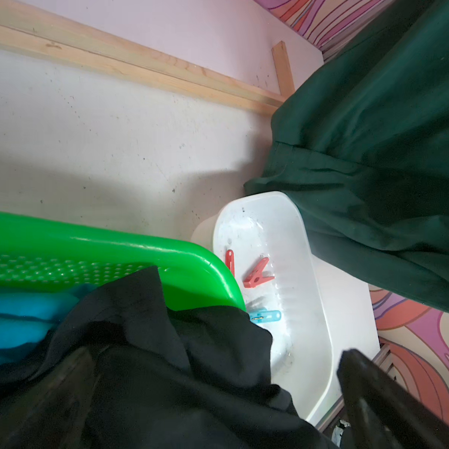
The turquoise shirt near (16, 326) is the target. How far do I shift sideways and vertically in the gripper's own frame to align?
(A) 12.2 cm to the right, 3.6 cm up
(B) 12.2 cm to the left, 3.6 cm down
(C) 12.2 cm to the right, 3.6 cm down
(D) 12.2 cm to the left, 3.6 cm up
(B)

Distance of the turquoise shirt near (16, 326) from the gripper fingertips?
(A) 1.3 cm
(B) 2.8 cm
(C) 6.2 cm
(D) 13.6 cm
(D)

